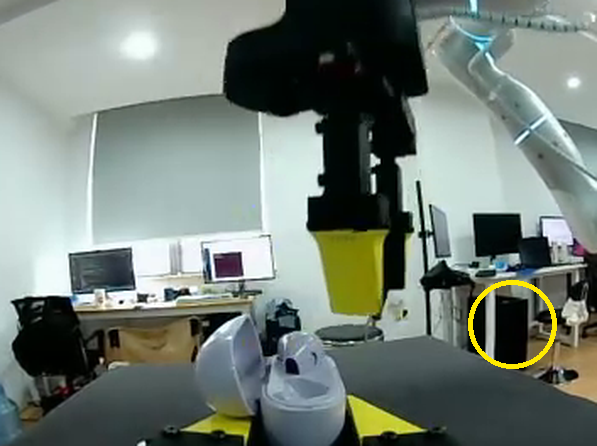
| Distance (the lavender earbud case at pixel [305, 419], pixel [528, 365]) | 2.77 meters |
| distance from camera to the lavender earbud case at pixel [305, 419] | 0.09 meters |
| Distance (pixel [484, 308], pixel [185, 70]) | 2.90 meters |
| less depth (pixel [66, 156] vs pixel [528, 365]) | Pixel [528, 365] |
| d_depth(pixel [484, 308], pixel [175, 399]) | 1.86 meters |
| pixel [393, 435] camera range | 0.08 meters |
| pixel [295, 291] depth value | 2.89 meters |
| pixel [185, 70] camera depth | 2.53 meters |
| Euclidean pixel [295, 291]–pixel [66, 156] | 2.48 meters |
